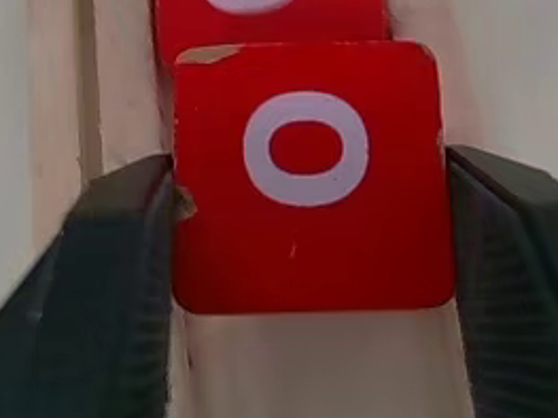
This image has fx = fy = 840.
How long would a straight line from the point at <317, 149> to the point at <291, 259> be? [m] 0.013m
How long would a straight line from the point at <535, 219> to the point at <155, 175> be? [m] 0.040m
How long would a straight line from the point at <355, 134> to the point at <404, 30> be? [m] 0.030m
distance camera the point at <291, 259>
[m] 0.094m
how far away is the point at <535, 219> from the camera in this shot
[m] 0.075m
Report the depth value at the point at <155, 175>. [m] 0.092m
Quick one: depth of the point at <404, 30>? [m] 0.119m
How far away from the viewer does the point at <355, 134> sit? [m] 0.096m
